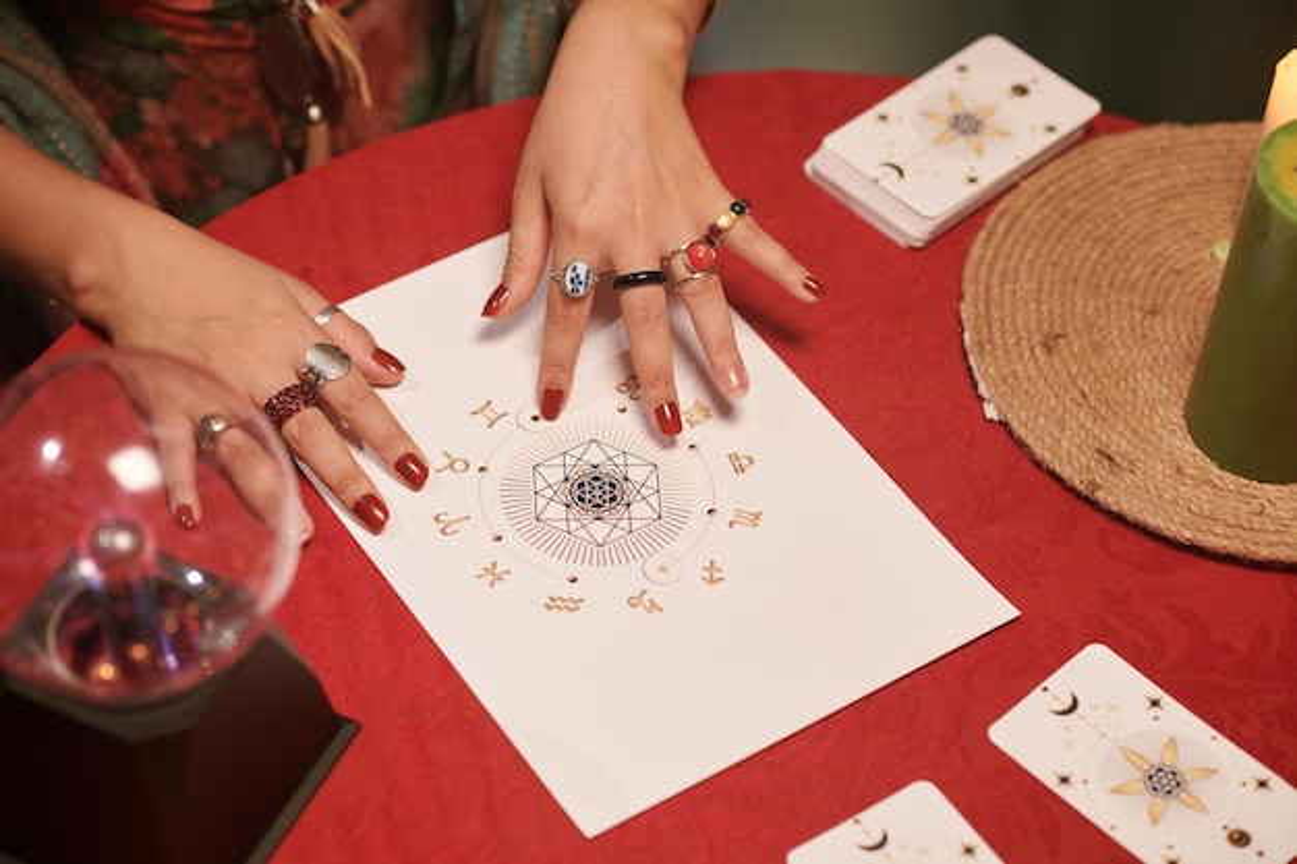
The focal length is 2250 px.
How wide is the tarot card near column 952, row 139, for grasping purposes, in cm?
6.8
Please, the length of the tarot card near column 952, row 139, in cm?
12.8
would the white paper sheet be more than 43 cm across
no
